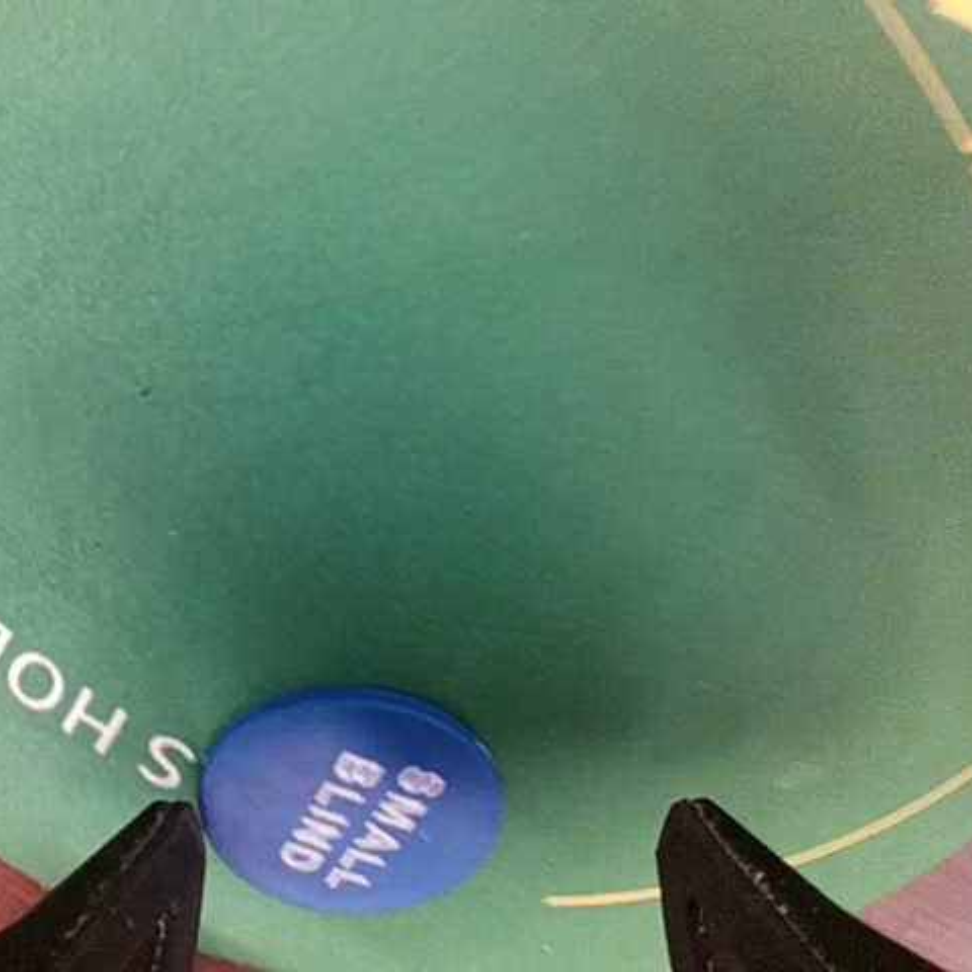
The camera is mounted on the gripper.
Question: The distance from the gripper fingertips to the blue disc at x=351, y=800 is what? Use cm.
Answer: About 1.5 centimetres from the blue disc at x=351, y=800.

